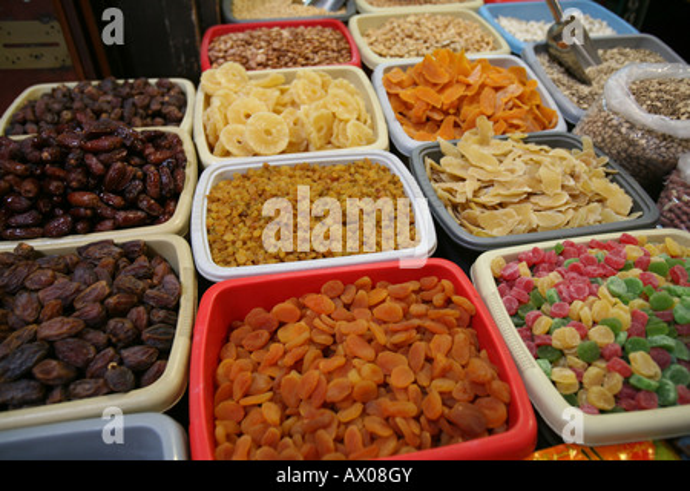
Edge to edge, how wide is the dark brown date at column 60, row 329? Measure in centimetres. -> 2.0
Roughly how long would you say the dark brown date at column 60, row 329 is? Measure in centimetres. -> 4.6
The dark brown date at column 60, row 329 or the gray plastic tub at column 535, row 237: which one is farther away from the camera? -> gray plastic tub
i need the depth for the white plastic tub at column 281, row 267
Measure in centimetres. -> 66.4
